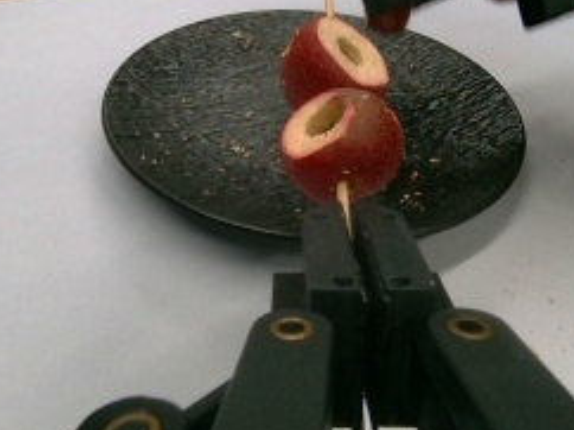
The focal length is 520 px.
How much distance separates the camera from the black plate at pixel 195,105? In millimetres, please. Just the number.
267

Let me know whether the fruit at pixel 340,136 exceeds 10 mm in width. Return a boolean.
True

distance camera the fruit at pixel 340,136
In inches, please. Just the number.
5.7

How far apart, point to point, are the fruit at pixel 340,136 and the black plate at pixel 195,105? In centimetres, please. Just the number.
14.1

